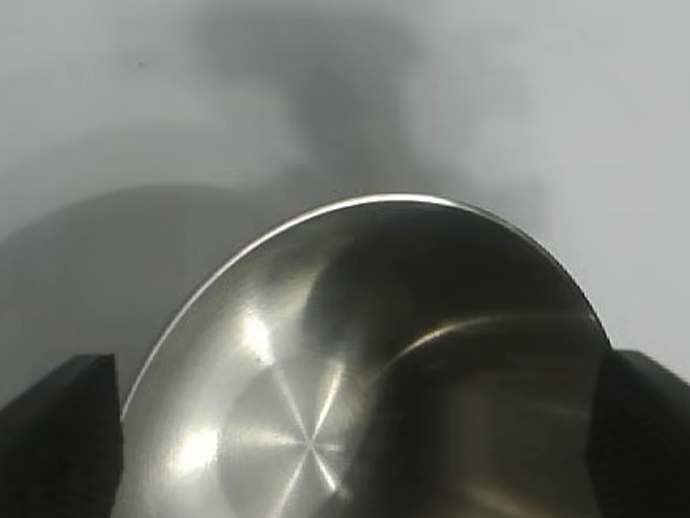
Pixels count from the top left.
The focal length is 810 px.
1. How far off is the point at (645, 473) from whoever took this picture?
10.5 cm
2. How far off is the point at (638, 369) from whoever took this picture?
11.1 cm
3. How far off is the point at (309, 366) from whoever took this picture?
36.0 cm
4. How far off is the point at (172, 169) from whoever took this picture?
36.5 cm
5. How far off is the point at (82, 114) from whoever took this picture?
34.8 cm
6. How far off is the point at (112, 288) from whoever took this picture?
35.5 cm
